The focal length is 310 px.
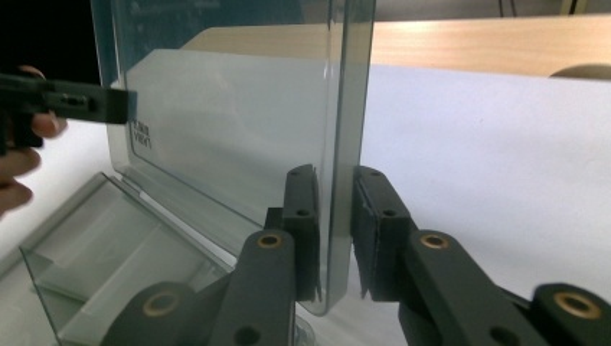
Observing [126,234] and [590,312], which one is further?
[126,234]

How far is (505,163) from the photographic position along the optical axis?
0.158 meters

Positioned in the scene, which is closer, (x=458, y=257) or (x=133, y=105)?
(x=458, y=257)

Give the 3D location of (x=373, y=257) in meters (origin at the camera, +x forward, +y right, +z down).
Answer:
(0.075, 0.016, 0.020)

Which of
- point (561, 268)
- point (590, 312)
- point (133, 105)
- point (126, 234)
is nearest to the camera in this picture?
point (590, 312)

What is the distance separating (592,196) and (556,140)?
3.5 cm

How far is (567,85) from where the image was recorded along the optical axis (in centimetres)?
17.4

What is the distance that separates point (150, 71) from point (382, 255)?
0.191 metres

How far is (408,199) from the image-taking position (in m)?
0.165

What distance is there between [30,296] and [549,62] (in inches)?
14.22

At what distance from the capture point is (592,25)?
0.227 metres

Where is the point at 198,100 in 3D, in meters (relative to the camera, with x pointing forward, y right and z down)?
(0.176, -0.060, -0.041)

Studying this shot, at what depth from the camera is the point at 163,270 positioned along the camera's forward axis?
0.539ft

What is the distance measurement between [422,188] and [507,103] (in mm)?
76

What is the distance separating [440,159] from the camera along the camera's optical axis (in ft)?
0.571

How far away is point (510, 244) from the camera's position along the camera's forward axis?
0.436 feet

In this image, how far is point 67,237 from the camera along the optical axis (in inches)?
7.57

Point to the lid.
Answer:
[238, 121]
